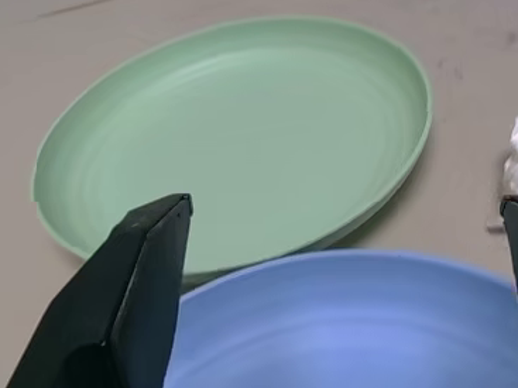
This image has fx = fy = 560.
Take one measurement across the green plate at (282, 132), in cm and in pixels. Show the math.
Real span ≈ 18.2 cm
Edge pixels: (36, 200), (429, 92)
Span in the image = √((429 - 36)² + (200 - 92)²) = 408 px
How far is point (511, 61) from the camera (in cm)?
30.0
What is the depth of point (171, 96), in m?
0.316
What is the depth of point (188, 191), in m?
0.255
